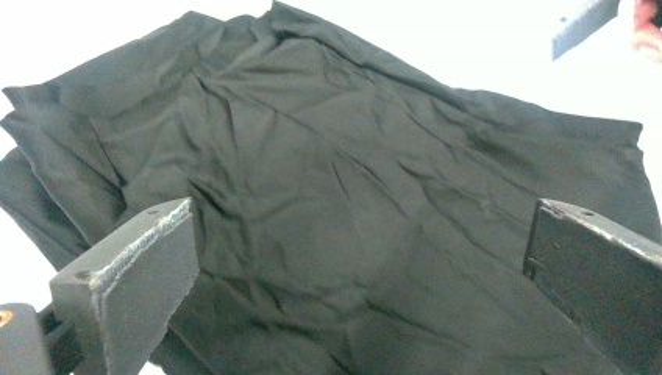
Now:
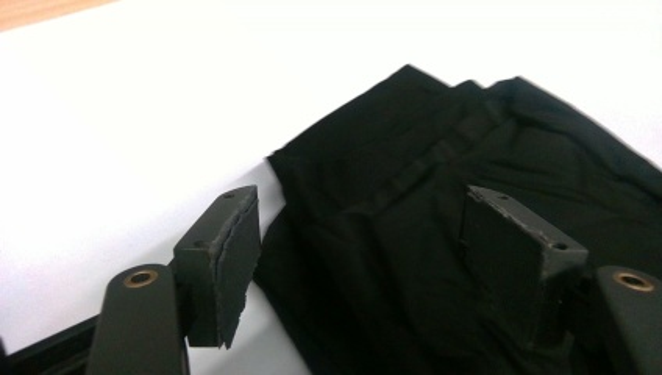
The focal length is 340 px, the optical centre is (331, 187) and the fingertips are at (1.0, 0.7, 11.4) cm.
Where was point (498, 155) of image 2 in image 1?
[254, 63]
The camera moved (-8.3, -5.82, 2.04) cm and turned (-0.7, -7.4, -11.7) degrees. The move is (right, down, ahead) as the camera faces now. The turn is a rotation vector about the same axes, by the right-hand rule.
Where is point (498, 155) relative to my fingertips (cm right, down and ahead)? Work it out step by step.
Same point in image 1: (254, 63)
Lens distortion: small
Without the rotation = (254, 63) rotated by (0.7, 7.4, 11.7) degrees = (325, 52)
Shift in x = 325 − 498 = -173 px
Pixels from centre = 325 − 331 = -6 px
Depth = (focal length × move right − pixels from centre × move ahead) ÷ shift = (340 × (-8.3) − (-6) × 2.04) ÷ (-173) = (-2822 − (-12.24)) ÷ (-173) = -2809.76 ÷ (-173) = 16.2 cm
Right of the camera = (x − centre x) × depth ÷ focal length = (498 − 331) × 16.2 ÷ 340 = 8.0 cm
Down from the camera = (y − centre y) × depth ÷ focal length = (155 − 187) × 16.2 ÷ 340 = -1.5 cm
Offset = (right, down, depth) − fingertips = (8.0, -1.5, 16.2) − (1.0, 0.7, 11.4) = (7.0, -2.2, 4.8) cm
Is that point where the fingertips would close? no
